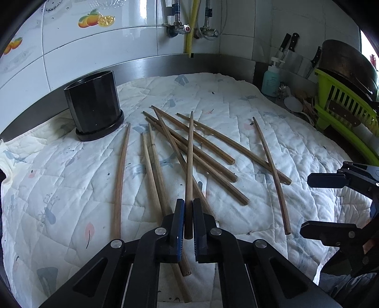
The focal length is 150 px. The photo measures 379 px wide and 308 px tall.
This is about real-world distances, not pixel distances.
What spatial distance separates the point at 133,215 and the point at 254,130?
24.1 cm

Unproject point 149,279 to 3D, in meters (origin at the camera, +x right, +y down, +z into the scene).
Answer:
(-0.017, 0.048, 0.045)

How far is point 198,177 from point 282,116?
306 mm

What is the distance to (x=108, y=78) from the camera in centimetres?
19.1

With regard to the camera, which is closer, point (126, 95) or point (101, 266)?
point (101, 266)

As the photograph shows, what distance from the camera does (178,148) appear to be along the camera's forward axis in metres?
0.20

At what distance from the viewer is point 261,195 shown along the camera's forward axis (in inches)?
6.03

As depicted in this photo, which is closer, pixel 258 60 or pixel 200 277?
pixel 200 277

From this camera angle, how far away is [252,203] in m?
0.15

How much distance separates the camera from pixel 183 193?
15.6cm

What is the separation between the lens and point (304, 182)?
164mm

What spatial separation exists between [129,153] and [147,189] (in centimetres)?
7.3

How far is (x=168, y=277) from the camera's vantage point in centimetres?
9.4

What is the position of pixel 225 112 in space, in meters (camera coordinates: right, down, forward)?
(0.076, -0.114, 0.298)

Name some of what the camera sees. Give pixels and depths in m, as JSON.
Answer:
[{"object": "quilted cloth", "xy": [237, 95], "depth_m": 0.381}]

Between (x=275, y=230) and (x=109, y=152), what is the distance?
0.25 meters

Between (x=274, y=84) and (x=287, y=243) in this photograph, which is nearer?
(x=287, y=243)

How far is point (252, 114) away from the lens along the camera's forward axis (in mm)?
298
